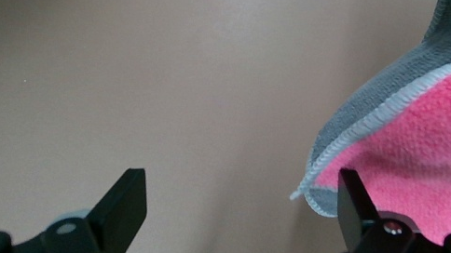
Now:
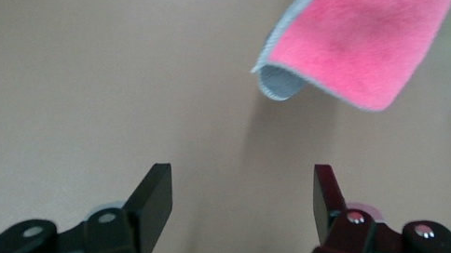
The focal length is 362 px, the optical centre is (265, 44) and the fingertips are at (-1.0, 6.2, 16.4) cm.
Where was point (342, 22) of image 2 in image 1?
[429, 163]
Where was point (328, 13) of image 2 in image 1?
[408, 149]
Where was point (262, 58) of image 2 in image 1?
[306, 182]
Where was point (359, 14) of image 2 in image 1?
out of view
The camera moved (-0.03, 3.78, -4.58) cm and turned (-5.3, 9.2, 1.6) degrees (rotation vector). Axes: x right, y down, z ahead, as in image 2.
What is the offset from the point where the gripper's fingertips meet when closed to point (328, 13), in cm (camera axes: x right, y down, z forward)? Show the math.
In image 1: (408, 149)
Lens distortion: small
Corrected for the turn = (408, 149) rotated by (5.3, -9.2, -1.6) degrees = (344, 106)
Parallax in y = 106 - 13 = 93 px
Pixels from centre = 106 - 44 = 62 px
Depth = (focal length * move down - pixels from centre * move ahead) / parallax = (362 * 3.78 - 62 * (-4.58)) / 93 = (1368.36 - (-283.96)) / 93 = 1652.32 / 93 = 17.8 cm
Right of the camera = (x - centre x) * depth / focal length = (328 - 265) * 17.8 / 362 = 3.1 cm
Down from the camera = (y - centre y) * depth / focal length = (13 - 44) * 17.8 / 362 = -1.5 cm
From the fingertips = (right, down, depth) - fingertips = (3.1, -1.5, 17.8) - (-1.0, 6.2, 16.4) = (4.1, -7.7, 1.4) cm
Is that point where the fingertips would close? no
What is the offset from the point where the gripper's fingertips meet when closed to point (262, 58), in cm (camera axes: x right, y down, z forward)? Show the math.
In image 1: (306, 182)
Lens distortion: small
Corrected for the turn = (306, 182) rotated by (5.3, -9.2, -1.6) degrees = (251, 144)
Parallax in y = 144 - 58 = 86 px
Pixels from centre = 144 - 44 = 100 px
Depth = (focal length * move down - pixels from centre * move ahead) / parallax = (362 * 3.78 - 100 * (-4.58)) / 86 = (1368.36 - (-458)) / 86 = 1826.36 / 86 = 21.2 cm
Right of the camera = (x - centre x) * depth / focal length = (262 - 265) * 21.2 / 362 = -0.2 cm
Down from the camera = (y - centre y) * depth / focal length = (58 - 44) * 21.2 / 362 = 0.8 cm
From the fingertips = (right, down, depth) - fingertips = (-0.2, 0.8, 21.2) - (-1.0, 6.2, 16.4) = (0.8, -5.4, 4.8) cm
Is that point where the fingertips would close? no
